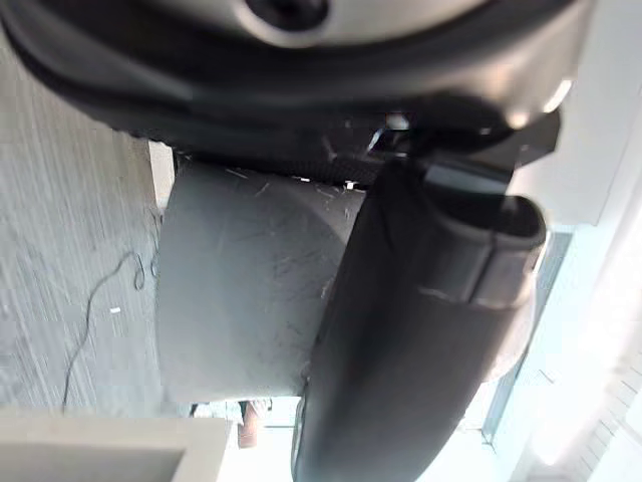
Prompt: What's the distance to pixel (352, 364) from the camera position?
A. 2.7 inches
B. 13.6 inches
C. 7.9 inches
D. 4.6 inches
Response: A. 2.7 inches

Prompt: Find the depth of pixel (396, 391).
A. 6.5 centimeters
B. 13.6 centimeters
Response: A. 6.5 centimeters

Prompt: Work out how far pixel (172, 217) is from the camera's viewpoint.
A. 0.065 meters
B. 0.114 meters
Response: B. 0.114 meters

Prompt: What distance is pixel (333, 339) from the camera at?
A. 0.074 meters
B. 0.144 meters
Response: A. 0.074 meters

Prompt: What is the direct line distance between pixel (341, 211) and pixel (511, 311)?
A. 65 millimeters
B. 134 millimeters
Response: A. 65 millimeters

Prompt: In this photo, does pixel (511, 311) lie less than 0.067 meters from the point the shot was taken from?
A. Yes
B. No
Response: A. Yes

